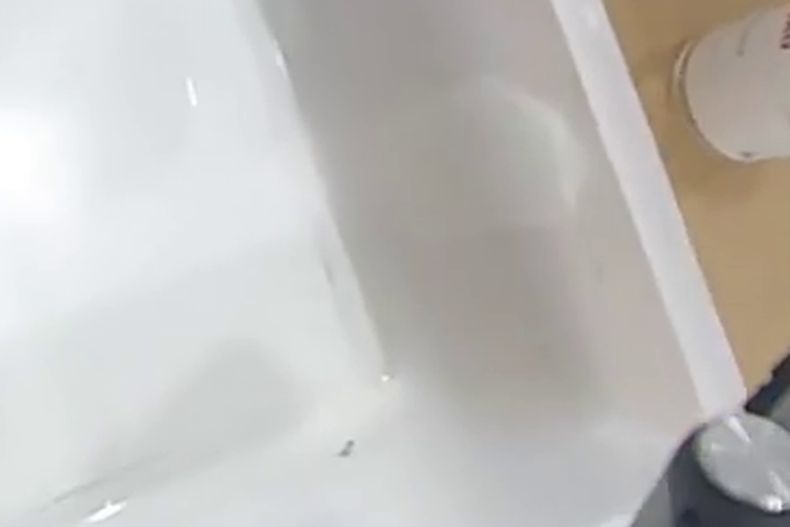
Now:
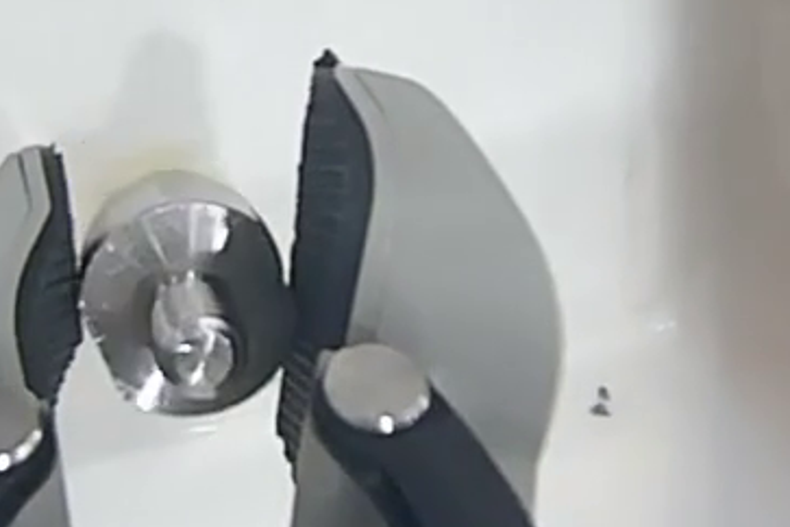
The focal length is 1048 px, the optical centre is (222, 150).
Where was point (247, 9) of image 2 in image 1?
[4, 204]
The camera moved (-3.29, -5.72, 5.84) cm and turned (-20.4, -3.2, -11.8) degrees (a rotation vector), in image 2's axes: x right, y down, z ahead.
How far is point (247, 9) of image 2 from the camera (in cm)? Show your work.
Match in image 1: (4, 204)
Lens distortion: small
Without the rotation = (4, 204) rotated by (20.4, 3.2, 11.8) degrees = (88, -218)
Parallax in y = -218 - 9 = -227 px
Pixels from centre = -218 - 150 = -368 px
Depth = (focal length × move down - pixels from centre × move ahead) / parallax = (1048 × (-5.72) - (-368) × 5.84) / (-227) = (-5994.56 - (-2149.12)) / (-227) = -3845.44 / (-227) = 16.9 cm
